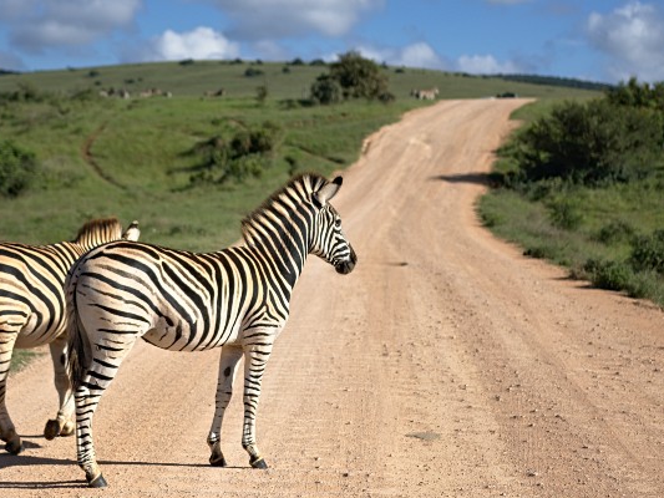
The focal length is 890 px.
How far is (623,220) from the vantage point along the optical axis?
26.2 m

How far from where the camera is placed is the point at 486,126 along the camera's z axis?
47.5 m

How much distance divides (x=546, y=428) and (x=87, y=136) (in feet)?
138

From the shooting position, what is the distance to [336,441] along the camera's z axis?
7.71 metres

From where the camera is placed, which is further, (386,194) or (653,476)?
(386,194)

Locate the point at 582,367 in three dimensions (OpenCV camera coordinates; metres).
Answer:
(2.91, 1.38, 10.59)

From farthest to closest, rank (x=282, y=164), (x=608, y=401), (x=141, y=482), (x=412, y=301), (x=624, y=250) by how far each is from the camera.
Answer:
1. (x=282, y=164)
2. (x=624, y=250)
3. (x=412, y=301)
4. (x=608, y=401)
5. (x=141, y=482)

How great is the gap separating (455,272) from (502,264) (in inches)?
59.0

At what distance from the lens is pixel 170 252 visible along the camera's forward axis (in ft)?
21.9

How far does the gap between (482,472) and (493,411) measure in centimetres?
182

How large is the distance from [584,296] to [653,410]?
6787 millimetres

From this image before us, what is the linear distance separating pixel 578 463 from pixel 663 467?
2.08 feet

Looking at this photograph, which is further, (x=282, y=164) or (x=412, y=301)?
(x=282, y=164)

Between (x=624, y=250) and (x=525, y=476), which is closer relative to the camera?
(x=525, y=476)

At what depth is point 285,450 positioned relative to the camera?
7478 mm

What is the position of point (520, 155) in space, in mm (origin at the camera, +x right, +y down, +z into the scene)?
(8070, -4045, 38987)

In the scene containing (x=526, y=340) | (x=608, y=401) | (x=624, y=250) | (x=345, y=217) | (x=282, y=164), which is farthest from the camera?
(x=282, y=164)

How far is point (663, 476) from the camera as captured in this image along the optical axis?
691 cm

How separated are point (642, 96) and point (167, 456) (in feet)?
128

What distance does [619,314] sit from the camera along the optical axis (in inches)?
549

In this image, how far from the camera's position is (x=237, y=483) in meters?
6.60

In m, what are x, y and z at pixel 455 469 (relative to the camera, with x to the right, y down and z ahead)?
(0.95, 1.72, 7.00)

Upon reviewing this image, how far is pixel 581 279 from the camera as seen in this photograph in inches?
677
